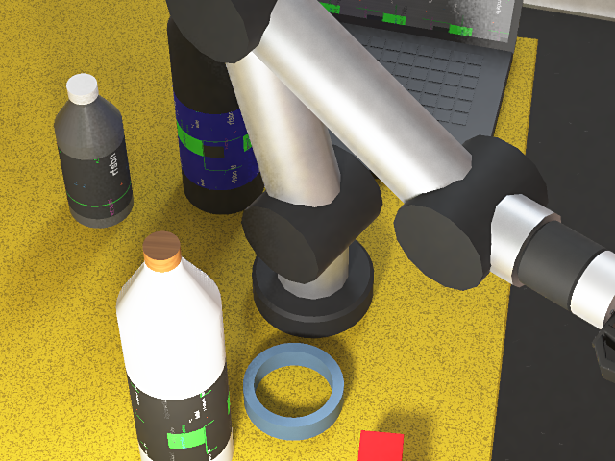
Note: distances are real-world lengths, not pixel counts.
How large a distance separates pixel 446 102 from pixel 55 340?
512 mm

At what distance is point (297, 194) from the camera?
148.6 cm

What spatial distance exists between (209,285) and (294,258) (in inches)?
7.67

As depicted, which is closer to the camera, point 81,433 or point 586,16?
point 81,433

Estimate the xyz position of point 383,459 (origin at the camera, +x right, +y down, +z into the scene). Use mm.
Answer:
(70, 209, 1469)

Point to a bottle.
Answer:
(93,156)

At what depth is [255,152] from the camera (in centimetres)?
147.7

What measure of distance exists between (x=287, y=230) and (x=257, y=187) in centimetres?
21.9

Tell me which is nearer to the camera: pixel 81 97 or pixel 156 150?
pixel 81 97

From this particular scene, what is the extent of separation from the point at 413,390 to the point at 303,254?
183 millimetres

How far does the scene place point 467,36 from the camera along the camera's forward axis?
1.849m

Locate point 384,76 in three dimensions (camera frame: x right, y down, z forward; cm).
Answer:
(6.6, -13.1, 137.2)

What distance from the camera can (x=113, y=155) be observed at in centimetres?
162.6

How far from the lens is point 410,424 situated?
1.543 metres

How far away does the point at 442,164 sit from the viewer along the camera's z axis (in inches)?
53.77

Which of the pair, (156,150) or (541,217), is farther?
(156,150)

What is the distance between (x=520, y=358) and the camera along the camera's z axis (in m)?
2.668

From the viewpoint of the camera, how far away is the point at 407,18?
1.857 m
